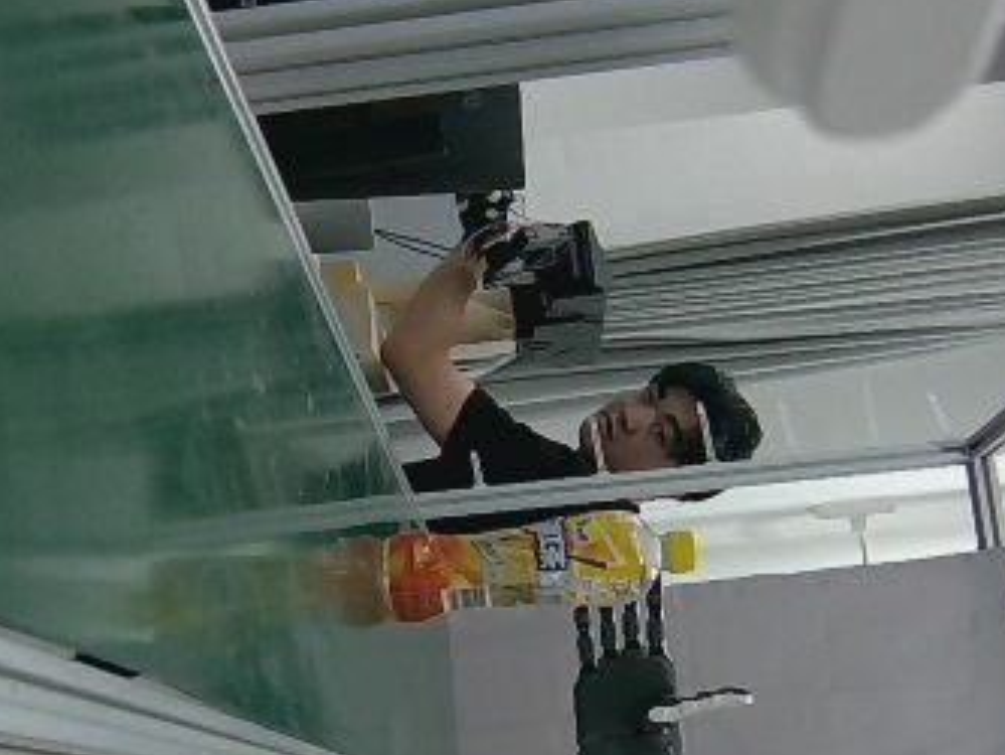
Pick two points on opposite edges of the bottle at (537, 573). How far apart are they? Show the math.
Actual size ≈ 6.3 cm
Endpoints: (534, 525), (540, 603)
Size in the image = sqrt((540 - 534)^2 + (603 - 525)^2) = 78 px
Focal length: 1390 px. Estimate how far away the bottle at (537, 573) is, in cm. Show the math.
Depth = focal length * actual size / size in the image = 1390 * 6.3 / 78 = 112.3 cm
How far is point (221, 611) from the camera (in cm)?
44.6
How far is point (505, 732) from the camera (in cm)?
183.7
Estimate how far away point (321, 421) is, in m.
0.73
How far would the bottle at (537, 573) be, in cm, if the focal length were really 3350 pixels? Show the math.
Depth = focal length * actual size / size in the image = 3350 * 6.3 / 78 = 270.6 cm
